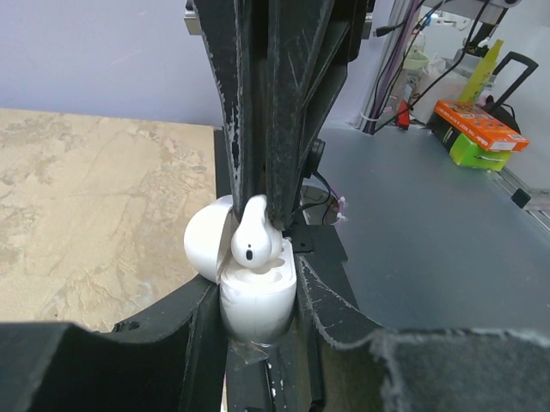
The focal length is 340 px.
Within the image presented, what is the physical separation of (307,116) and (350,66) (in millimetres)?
603

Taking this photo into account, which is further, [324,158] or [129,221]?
[324,158]

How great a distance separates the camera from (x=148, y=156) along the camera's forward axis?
1.756 ft

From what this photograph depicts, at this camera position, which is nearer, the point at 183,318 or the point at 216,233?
the point at 183,318

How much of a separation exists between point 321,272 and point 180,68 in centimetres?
46.4

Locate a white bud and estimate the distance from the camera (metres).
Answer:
(252, 242), 0.102 metres

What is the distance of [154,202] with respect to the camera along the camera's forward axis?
0.458 m

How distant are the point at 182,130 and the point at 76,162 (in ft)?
0.622

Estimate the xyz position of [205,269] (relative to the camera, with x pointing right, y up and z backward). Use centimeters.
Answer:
(-2.2, -1.8, -10.0)

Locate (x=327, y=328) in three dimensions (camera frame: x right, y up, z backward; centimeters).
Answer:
(1.0, -2.6, -7.2)

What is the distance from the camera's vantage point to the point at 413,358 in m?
0.032

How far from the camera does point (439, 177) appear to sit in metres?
0.644

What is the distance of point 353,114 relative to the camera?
2.418 ft

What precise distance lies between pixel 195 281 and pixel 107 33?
0.617 m

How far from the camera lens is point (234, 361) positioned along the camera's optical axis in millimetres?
314

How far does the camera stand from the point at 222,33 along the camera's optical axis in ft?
0.310

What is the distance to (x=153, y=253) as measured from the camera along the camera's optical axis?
1.285 ft

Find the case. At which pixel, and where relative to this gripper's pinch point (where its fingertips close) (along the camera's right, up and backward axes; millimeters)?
(257, 302), offset (2, -2, 53)
